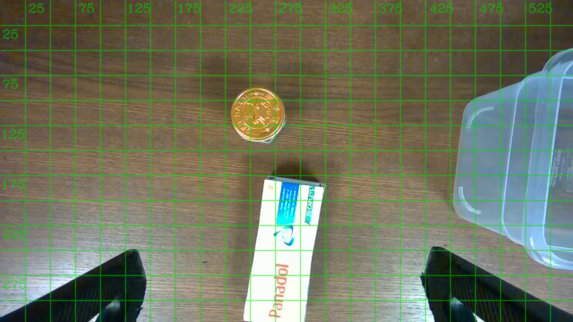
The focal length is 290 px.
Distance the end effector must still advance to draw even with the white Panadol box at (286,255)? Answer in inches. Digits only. 4.1
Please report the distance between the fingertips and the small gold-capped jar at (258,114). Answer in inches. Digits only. 5.4
